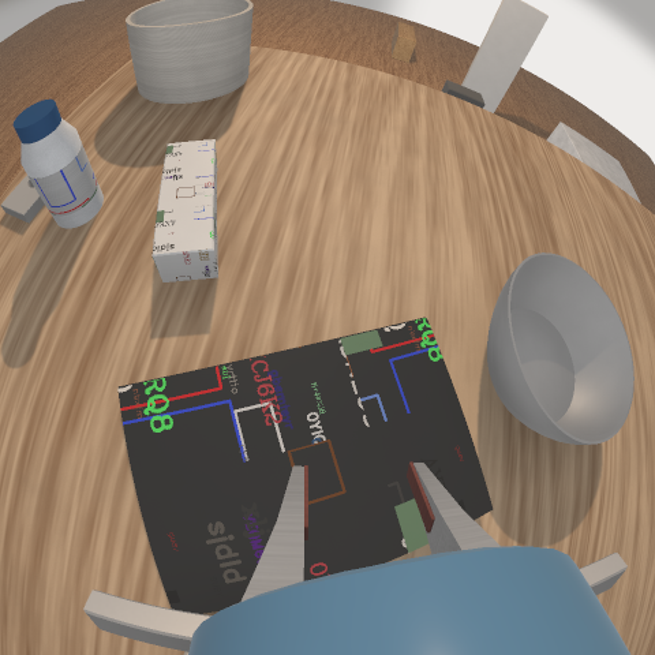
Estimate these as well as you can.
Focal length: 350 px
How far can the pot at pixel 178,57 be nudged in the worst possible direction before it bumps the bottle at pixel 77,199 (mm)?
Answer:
125
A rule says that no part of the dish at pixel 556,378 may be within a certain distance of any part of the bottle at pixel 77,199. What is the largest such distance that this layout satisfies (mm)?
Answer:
277
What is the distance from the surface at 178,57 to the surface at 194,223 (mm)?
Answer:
192
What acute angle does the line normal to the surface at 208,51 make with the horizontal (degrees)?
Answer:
0
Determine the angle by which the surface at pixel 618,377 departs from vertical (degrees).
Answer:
13
